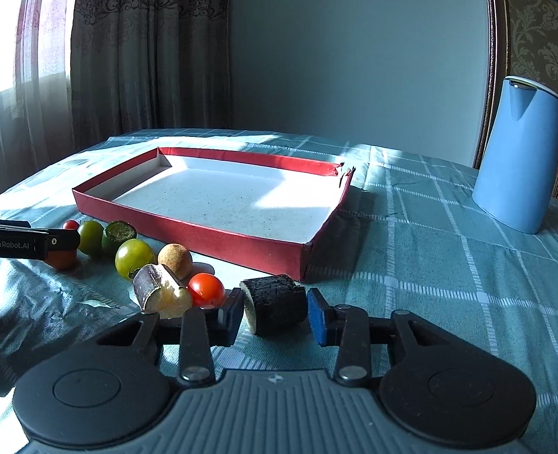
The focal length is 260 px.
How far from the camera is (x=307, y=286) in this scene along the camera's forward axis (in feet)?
0.662

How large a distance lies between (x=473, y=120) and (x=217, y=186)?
0.975m

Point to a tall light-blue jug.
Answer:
(518, 153)

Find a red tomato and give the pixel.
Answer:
(206, 289)

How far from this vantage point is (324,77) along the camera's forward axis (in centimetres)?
103.1

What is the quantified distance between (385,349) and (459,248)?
0.172 meters

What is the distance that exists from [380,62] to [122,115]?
1.060 metres

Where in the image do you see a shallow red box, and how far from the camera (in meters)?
[221,239], 0.206 meters

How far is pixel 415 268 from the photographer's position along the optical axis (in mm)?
218

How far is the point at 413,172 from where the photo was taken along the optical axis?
0.448 m

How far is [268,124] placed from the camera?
1.291m

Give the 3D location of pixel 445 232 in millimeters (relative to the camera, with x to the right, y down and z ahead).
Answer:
(193, 6, 268)

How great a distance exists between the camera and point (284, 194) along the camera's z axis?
334 millimetres

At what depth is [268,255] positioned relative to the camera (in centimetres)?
20.0

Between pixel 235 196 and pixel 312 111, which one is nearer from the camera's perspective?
pixel 235 196

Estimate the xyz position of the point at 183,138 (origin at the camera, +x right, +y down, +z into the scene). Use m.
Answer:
(-0.221, -0.206, 0.575)

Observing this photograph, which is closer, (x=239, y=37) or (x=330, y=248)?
(x=330, y=248)

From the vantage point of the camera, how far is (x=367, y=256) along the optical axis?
23.2 centimetres

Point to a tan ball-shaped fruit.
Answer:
(176,261)

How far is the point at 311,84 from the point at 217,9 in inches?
27.52

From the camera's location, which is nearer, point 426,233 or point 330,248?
point 330,248
